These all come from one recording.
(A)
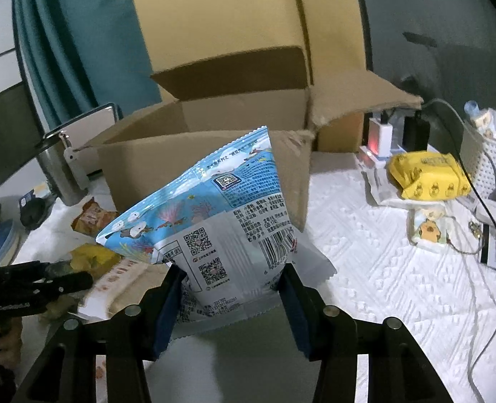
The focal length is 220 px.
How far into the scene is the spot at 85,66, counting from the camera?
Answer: about 367 mm
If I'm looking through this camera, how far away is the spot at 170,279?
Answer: about 93 mm
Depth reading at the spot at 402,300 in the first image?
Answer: about 157 mm
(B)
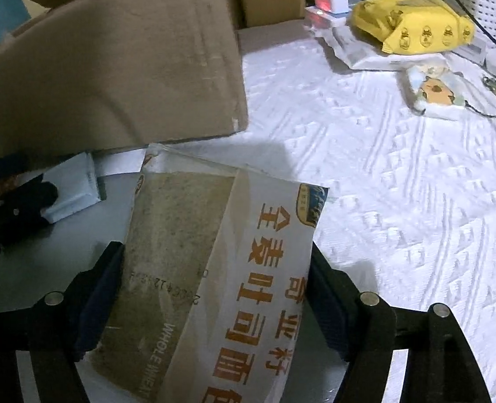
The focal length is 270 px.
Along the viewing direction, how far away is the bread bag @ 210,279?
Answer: about 96 mm
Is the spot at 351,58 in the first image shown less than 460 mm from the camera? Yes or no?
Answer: yes
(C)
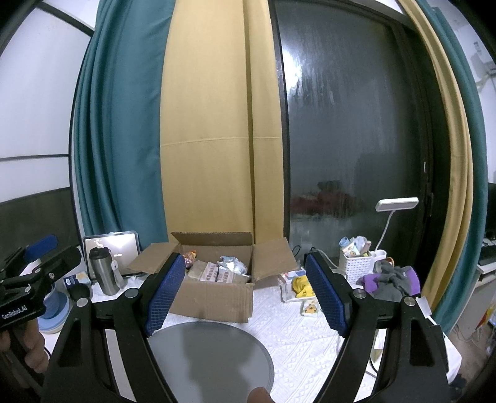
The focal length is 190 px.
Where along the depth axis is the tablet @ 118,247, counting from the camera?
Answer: about 611 mm
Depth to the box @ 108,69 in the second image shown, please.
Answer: about 125 mm
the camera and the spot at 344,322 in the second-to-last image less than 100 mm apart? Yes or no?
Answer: yes
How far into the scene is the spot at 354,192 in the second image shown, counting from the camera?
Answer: about 153 mm
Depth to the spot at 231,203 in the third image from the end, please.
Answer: about 103 mm
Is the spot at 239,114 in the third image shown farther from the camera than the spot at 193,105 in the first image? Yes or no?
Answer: yes
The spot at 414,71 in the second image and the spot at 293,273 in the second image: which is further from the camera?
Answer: the spot at 414,71 in the second image
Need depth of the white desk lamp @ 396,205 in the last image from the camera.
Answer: about 400 mm
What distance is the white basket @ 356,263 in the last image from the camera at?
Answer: about 500 mm
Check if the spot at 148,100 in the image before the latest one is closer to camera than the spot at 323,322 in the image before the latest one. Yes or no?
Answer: no
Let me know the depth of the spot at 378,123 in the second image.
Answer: about 179 mm
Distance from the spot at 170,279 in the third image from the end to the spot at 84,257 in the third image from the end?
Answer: about 172 mm
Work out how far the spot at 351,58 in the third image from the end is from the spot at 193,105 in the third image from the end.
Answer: about 316 mm
